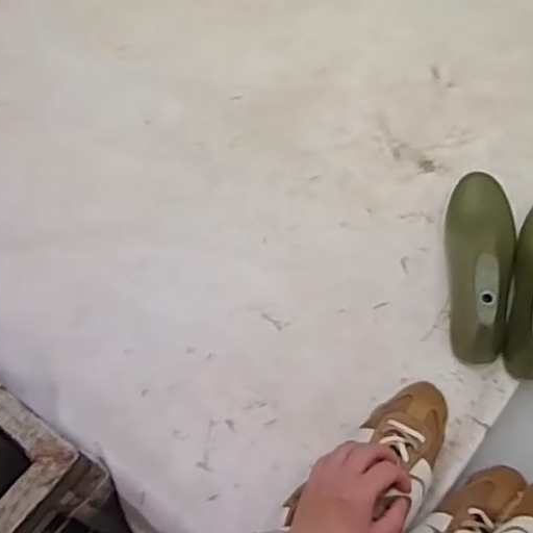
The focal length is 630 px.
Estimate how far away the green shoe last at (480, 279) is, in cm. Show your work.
Edges: (480, 171), (480, 363)
Actual span: about 21.8 cm
Span in the image = 363 - 171 = 192 px
Distance from the camera = focal length * actual span / span in the image = 630 * 21.8 / 192 = 71.5 cm
